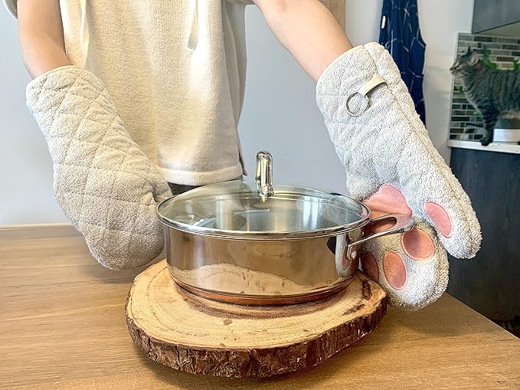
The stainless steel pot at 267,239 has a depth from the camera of 29.4 inches.
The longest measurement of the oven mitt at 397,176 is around 12.3 inches.
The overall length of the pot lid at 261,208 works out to 10.3 inches.
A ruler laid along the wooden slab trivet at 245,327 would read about 10.6 inches.
